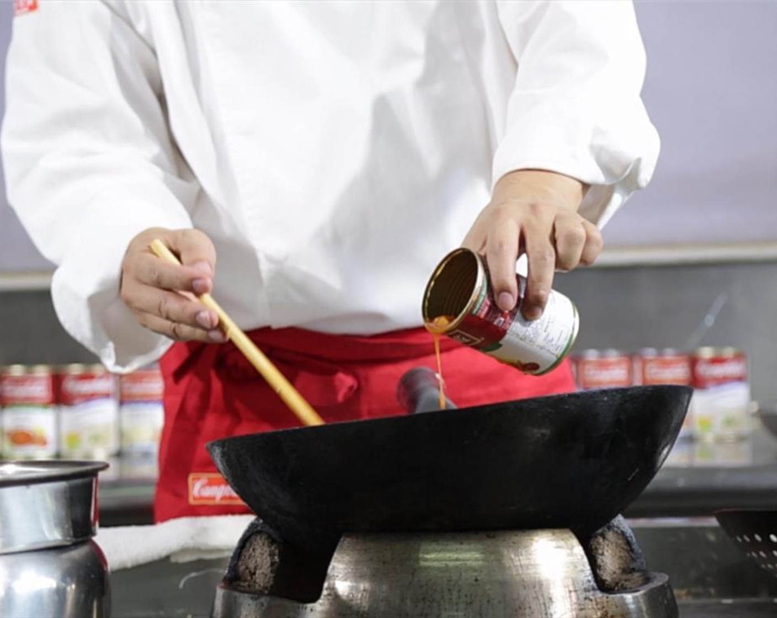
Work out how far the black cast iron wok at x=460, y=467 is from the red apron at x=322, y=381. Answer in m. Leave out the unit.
0.62

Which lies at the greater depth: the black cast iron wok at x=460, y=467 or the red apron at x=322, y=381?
red apron

